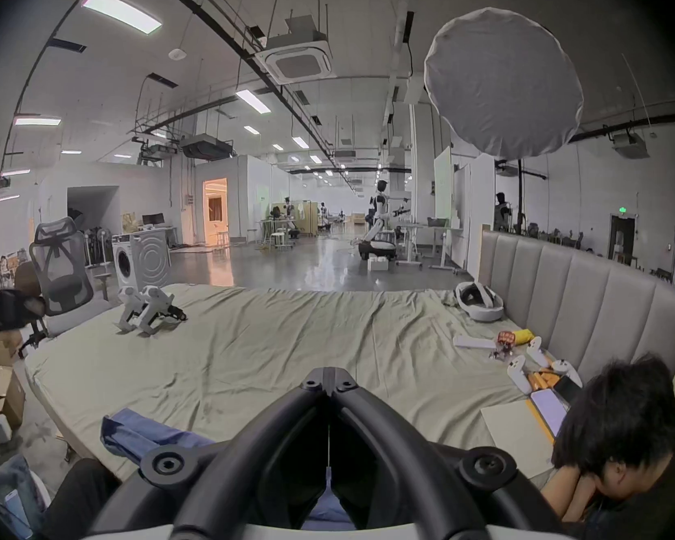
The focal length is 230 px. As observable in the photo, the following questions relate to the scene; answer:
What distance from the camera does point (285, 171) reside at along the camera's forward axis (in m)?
7.42

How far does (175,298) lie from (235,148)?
24.954 feet

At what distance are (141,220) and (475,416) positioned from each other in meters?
8.00

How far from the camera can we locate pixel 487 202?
2.42 metres

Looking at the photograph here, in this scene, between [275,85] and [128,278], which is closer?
[128,278]

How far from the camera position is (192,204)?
6.66 metres

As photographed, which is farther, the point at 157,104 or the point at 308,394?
the point at 157,104

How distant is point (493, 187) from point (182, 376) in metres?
3.05

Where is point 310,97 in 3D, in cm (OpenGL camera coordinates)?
(-82.4, 552.6, -609.6)

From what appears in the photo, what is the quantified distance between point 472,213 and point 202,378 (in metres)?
3.62

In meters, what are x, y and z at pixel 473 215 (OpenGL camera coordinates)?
(1.977, 0.793, -2.948)

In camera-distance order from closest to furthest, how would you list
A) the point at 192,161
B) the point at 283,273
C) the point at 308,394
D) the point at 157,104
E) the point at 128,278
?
the point at 308,394
the point at 128,278
the point at 283,273
the point at 157,104
the point at 192,161

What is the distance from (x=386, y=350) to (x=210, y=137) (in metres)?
7.28

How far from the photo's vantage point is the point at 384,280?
10.327 feet

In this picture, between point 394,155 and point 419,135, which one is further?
point 394,155

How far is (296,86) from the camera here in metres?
5.50

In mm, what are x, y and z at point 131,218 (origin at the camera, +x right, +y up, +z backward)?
(-2380, 626, -1943)

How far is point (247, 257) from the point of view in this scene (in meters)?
4.94

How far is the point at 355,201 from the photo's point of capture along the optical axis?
7.16 meters

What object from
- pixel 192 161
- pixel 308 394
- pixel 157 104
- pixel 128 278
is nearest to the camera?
pixel 308 394

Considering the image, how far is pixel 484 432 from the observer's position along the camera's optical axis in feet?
1.10

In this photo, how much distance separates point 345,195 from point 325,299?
21.576 feet

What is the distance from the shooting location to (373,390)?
0.50 m
